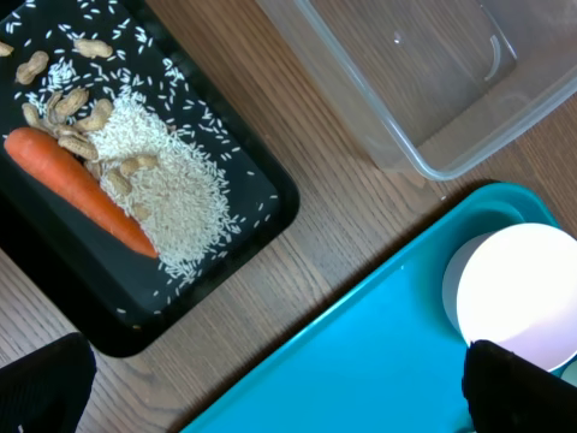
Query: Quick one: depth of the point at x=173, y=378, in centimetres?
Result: 32.3 centimetres
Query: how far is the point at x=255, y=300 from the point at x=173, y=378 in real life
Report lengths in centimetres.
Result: 9.4 centimetres
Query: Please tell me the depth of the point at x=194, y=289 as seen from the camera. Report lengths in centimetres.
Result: 31.6 centimetres
